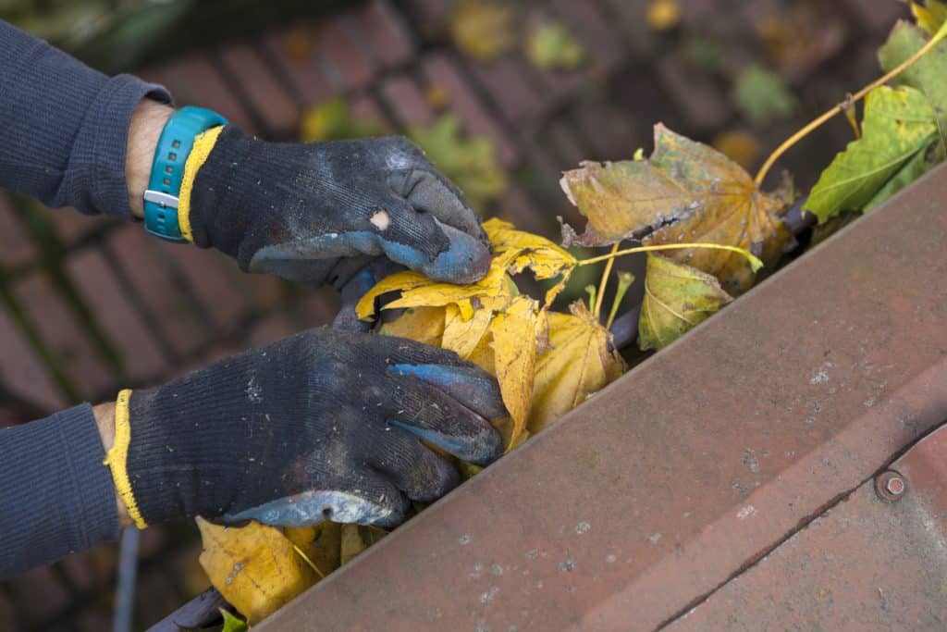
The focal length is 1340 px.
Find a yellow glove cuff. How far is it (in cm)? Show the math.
Position in the image: (122, 458)
Endpoints: (119, 395), (136, 526)
Span in pixels = √((136 - 119)² + (526 - 395)²) = 132 px
Physical span ≈ 6.2 cm
Distance from the camera = focal length · physical span / span in pixels = 1340 · 6.2 / 132 = 62.9 cm
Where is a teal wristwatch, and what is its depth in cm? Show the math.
Position in the image: (173, 168)
Endpoints: (153, 234), (193, 106)
Span in pixels = √((193 - 153)² + (234 - 106)²) = 134 px
Physical span ≈ 7.1 cm
Distance from the camera = focal length · physical span / span in pixels = 1340 · 7.1 / 134 = 71.0 cm
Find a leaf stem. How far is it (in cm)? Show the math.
Position in the image: (672, 247)
Endpoints: (576, 263), (757, 257)
Span in pixels = √((757 - 576)² + (263 - 257)²) = 181 px
Physical span ≈ 8.9 cm
Distance from the camera = focal length · physical span / span in pixels = 1340 · 8.9 / 181 = 65.9 cm
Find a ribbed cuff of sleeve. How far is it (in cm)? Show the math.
Position in the image: (107, 147)
Endpoints: (86, 211), (128, 75)
Span in pixels = √((128 - 86)² + (211 - 75)²) = 142 px
Physical span ≈ 7.5 cm
Distance from the camera = focal length · physical span / span in pixels = 1340 · 7.5 / 142 = 70.8 cm
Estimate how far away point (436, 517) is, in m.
0.593
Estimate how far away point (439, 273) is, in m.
0.644
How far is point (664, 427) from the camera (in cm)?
59.6
